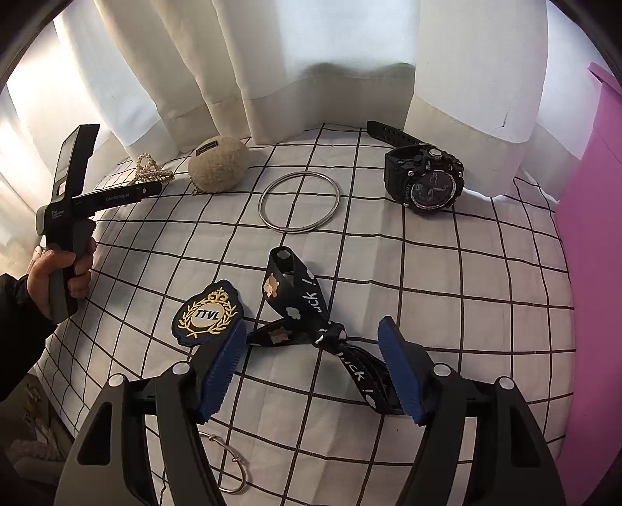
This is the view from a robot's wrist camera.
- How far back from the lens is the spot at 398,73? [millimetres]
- About 178mm
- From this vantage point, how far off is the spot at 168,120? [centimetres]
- About 23.8cm
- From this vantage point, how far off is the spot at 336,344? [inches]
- About 5.0in
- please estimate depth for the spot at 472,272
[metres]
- About 0.152m
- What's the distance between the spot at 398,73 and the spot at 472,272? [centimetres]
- About 21.0cm
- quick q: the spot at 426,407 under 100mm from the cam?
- Yes
